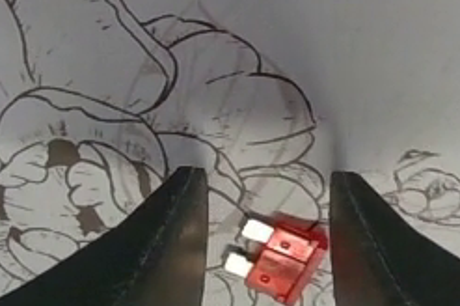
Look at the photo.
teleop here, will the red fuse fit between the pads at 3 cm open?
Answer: yes
